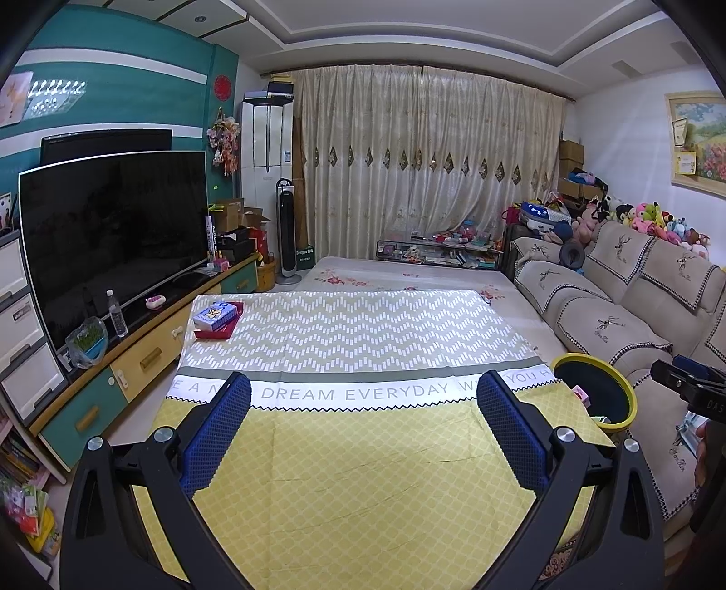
Relative to the camera, point (454, 144) sits at a depth of 250 cm.
Depth-wise, of point (496, 340) and point (428, 202), the nearer is point (496, 340).
The straight-line distance between point (454, 144) and point (485, 210) is 80 cm.
The estimated depth of point (462, 166) from the camera is 259 cm.
Of point (203, 494) and point (338, 142), the shallower in depth is point (203, 494).
Measured from the camera, point (485, 210) is 276 cm away.
